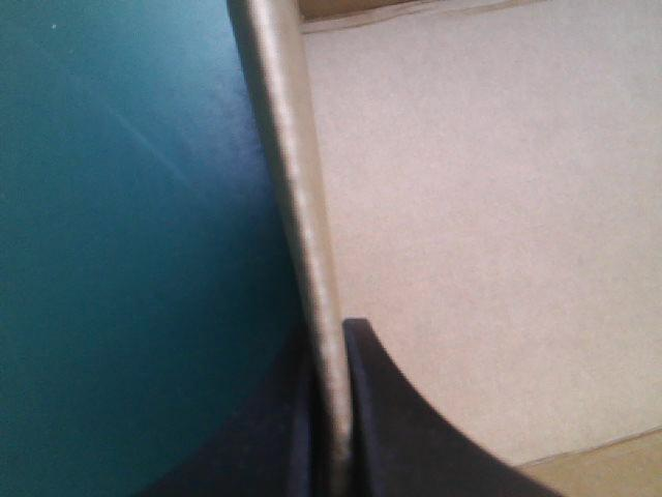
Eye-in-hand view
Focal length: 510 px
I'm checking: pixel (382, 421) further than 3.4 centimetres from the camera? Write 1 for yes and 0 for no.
1
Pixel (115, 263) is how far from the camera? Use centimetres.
~18 centimetres.
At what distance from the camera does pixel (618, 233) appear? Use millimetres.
~190 millimetres.
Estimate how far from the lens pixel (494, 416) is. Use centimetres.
~19 centimetres.
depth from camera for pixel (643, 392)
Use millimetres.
~198 millimetres.
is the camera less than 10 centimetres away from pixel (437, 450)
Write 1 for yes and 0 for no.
1
